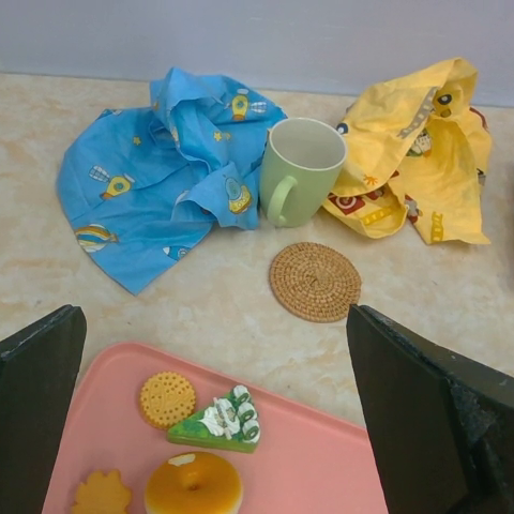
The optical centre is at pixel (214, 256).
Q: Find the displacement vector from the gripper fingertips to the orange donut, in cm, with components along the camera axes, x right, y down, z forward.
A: (-1.3, 14.1, 17.9)
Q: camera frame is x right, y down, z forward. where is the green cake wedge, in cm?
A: (0.5, 13.1, 35.4)
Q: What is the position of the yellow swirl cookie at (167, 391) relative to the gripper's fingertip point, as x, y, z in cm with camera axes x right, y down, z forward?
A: (-4.0, 9.5, 24.5)
